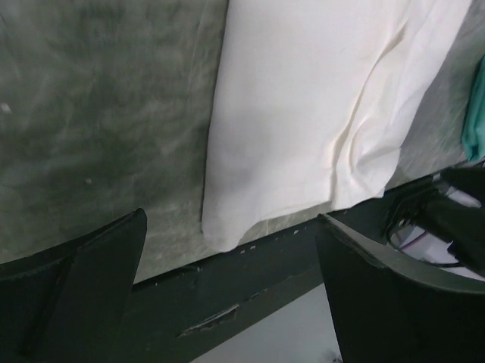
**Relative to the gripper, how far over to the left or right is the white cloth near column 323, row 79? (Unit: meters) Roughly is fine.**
right 0.06 m

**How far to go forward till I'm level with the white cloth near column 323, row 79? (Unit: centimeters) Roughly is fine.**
10 cm

